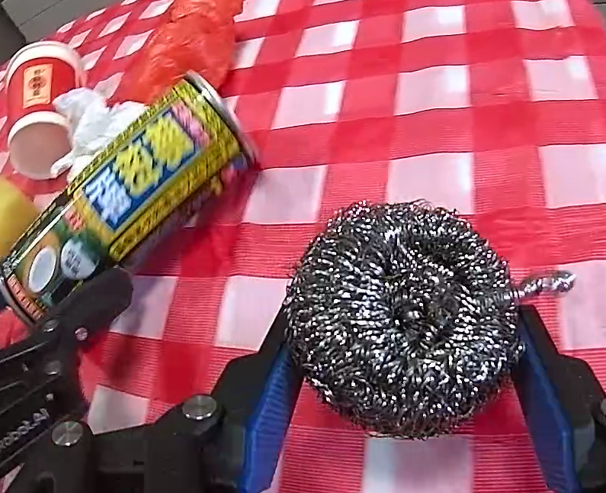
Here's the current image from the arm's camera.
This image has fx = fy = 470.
- depth from camera for point column 380, row 104
(in cm) Just the number.
= 21.3
- How far off is point column 327, row 162 from point column 50, row 234, in cm? Just the number.
= 12.7
- Of point column 327, row 162 and point column 330, row 281, which is a longer way from the camera?
= point column 327, row 162
- How far is point column 513, row 483 from me, looking through this camera, in cm? Just the number.
= 11.7
- how far between point column 247, row 16 and point column 380, row 104
(in cm) Just the number.
= 15.5
- Calculate the distance from point column 143, row 265 to point column 330, row 281. (in cm) Just the number.
= 14.4
